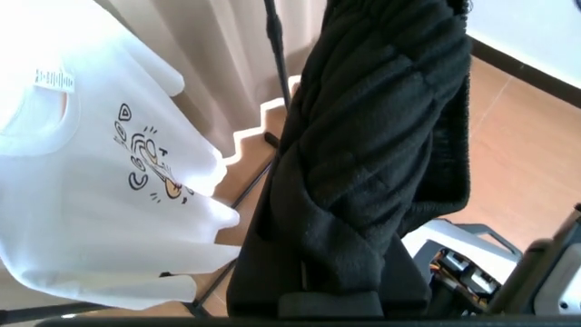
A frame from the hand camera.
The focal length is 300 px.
Prompt: am i right that the spot at [18, 27] is further from camera than the spot at [483, 73]
True or false?
Response: False

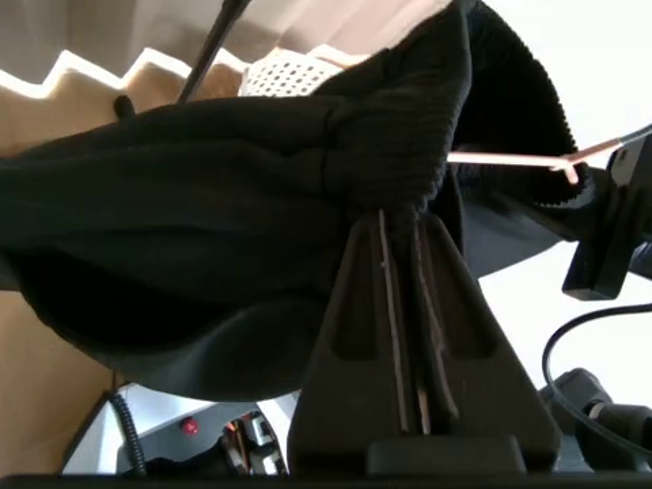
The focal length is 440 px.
Prompt: am i right that the spot at [11, 23] is further from camera than the spot at [610, 84]
True or false?
Response: False

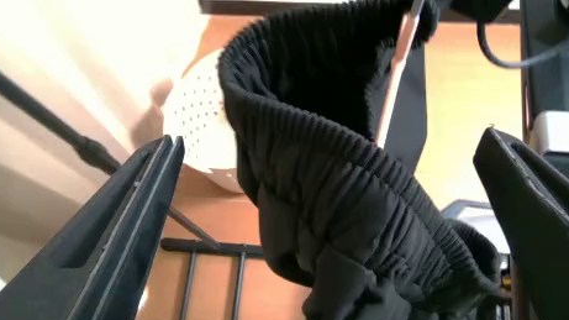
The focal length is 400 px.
Prompt: am i right that the spot at [164, 67] is further from camera than the spot at [299, 148]
True or false?
Response: True

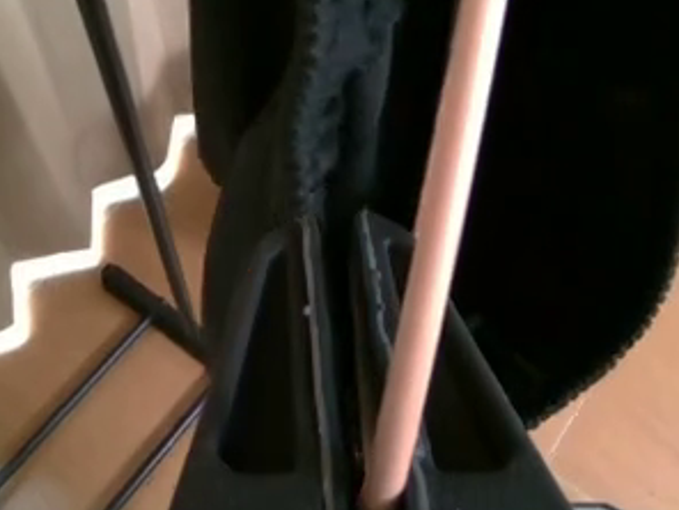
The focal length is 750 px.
Prompt: am i right that the spot at [65, 490] is further from camera than the spot at [147, 269]
True or false?
Response: False

